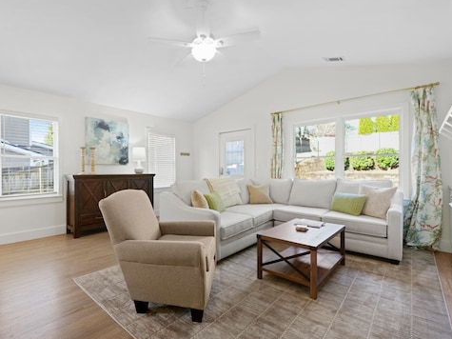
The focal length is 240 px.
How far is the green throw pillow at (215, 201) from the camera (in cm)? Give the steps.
Edges: (211, 192), (220, 212)
Actual size ≈ 30.1 cm
Apparent size = √((220 − 211)² + (212 − 192)²) = 22 px
Distance = focal length × actual size / apparent size = 240 × 30.1 / 22 = 328.4 cm
